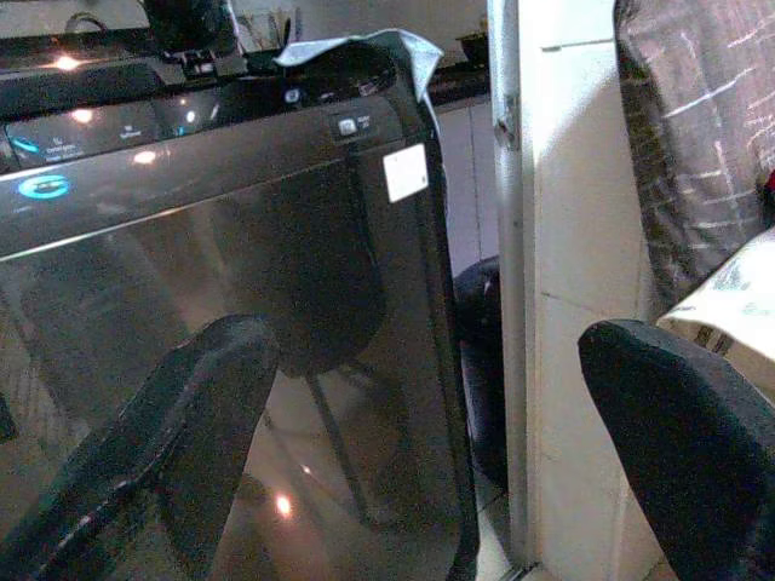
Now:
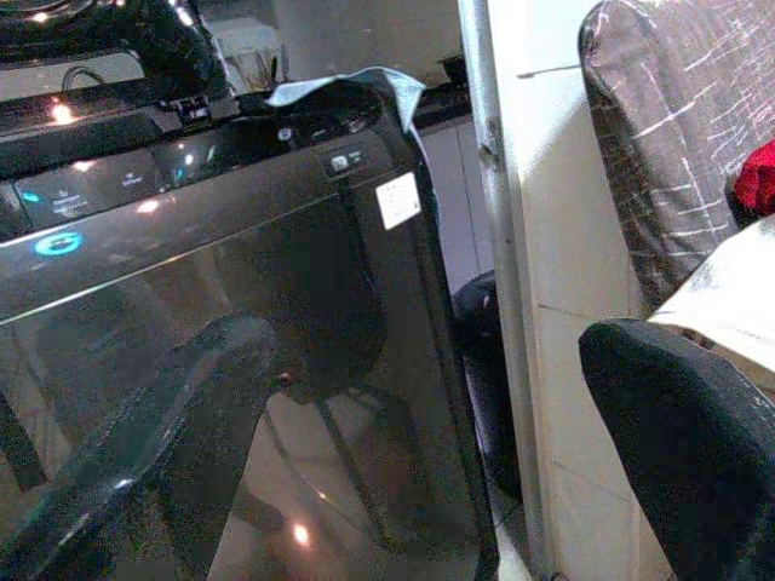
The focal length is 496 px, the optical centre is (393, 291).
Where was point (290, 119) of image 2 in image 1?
[298, 80]
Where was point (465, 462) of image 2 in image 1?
[453, 447]
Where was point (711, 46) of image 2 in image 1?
[756, 25]
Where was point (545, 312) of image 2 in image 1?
[548, 300]
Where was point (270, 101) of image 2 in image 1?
[279, 59]
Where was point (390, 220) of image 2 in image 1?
[396, 193]
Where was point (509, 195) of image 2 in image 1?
[521, 176]
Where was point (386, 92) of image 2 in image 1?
[402, 57]
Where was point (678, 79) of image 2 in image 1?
[721, 54]
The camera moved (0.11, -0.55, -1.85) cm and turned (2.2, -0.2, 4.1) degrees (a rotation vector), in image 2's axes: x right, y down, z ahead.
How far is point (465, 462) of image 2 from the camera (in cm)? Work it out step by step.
Same point in image 1: (453, 447)
Lens distortion: small
Without the rotation = (453, 447) rotated by (-2.2, 0.2, -4.1) degrees = (467, 463)
Parallax in x = 467 - 465 = 2 px, too small to triangulate
Depth by eye: about 68.4 cm
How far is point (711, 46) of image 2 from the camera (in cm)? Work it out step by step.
Same point in image 1: (756, 25)
Lens distortion: small
Without the rotation = (756, 25) rotated by (-2.2, 0.2, -4.1) degrees = (732, 24)
Parallax in y = 24 - 46 = -22 px
Pixels from centre = 24 - 291 = -267 px
Depth = (focal length * move down - pixels from centre * move ahead) / parallax = (496 * (-0.55) - (-267) * (-1.85)) / (-22) = (-272.8 - 493.95) / (-22) = -766.75 / (-22) = 34.9 cm
